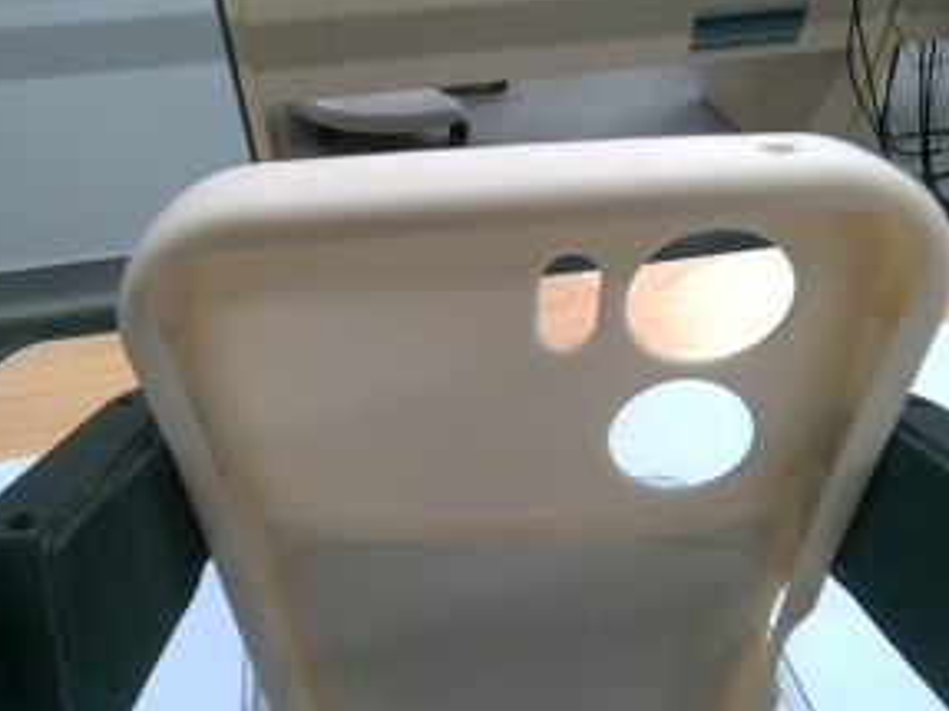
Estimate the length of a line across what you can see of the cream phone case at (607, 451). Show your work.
Actual span ≈ 7.5 cm
Edges: (173, 451), (881, 451)
Span in the image = 881 - 173 = 708 px
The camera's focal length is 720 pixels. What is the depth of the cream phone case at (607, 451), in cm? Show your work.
Depth = focal length · actual span / span in the image = 720 · 7.5 / 708 = 7.6 cm
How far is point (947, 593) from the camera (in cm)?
7.2
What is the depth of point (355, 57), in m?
1.230
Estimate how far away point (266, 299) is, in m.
0.070
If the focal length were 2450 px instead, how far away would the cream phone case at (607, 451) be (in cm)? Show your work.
Depth = focal length · actual span / span in the image = 2450 · 7.5 / 708 = 26.0 cm
